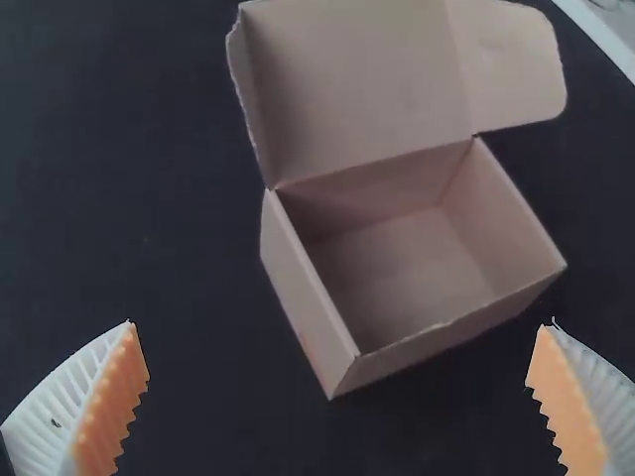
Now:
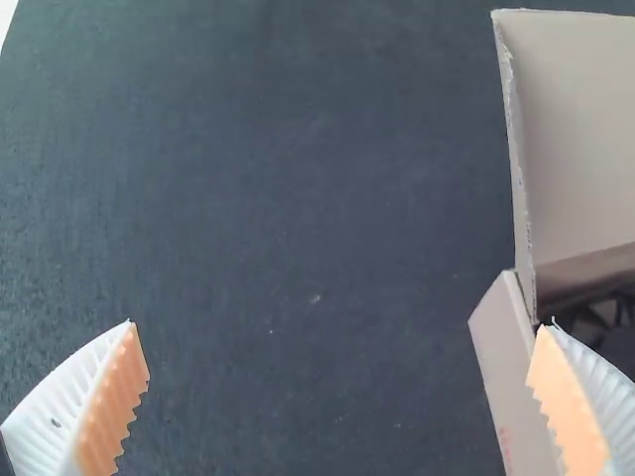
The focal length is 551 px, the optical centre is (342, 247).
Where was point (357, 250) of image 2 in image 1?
[173, 204]
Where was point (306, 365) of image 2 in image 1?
[138, 290]
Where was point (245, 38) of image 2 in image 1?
[90, 64]
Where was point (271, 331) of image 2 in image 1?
[111, 268]
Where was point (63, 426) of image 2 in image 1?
on the gripper
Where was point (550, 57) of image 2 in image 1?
[293, 21]
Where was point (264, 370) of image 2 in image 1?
[107, 297]
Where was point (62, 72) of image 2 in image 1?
out of view
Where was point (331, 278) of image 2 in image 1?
[154, 225]
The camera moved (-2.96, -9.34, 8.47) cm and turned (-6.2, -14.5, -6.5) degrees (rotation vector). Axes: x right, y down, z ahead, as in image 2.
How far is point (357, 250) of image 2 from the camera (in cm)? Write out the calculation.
Match in image 1: (173, 204)
Lens distortion: too large to triangulate
Estimated depth ≈ 35.7 cm
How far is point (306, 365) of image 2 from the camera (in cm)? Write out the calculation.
Match in image 1: (138, 290)
Lens distortion: too large to triangulate
Estimated depth ≈ 32.4 cm
